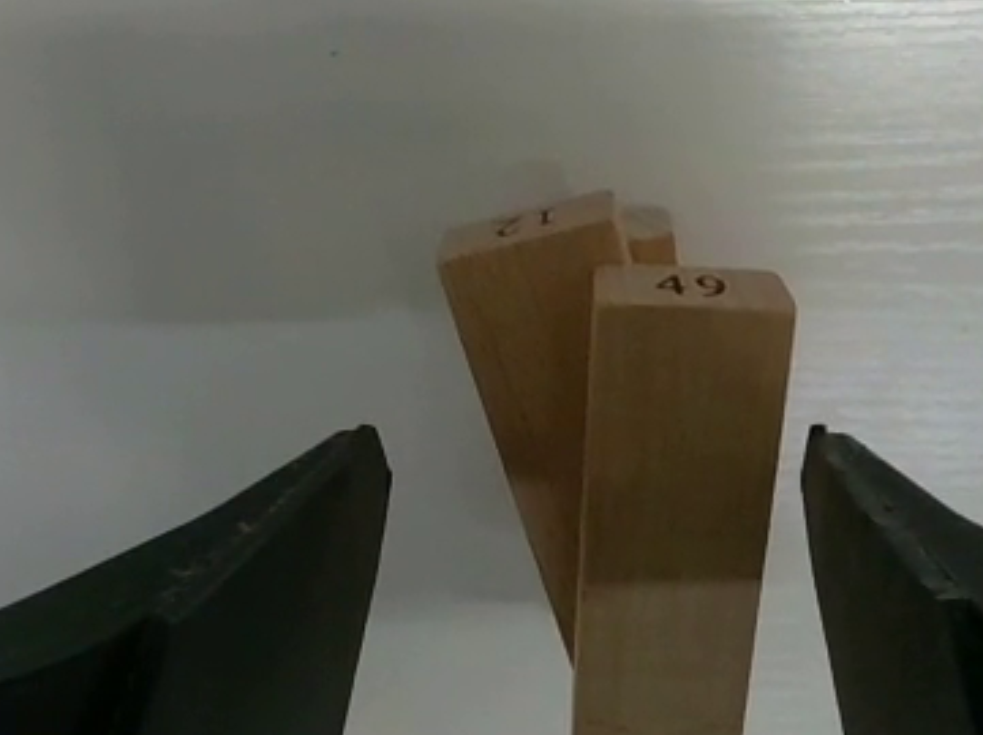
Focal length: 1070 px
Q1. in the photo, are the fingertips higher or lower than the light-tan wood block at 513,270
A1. Lower

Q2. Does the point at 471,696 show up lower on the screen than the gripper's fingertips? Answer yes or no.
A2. Yes

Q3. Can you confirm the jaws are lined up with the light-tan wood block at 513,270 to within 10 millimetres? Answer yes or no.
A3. No

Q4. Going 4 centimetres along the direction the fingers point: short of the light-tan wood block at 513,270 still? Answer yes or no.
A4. No

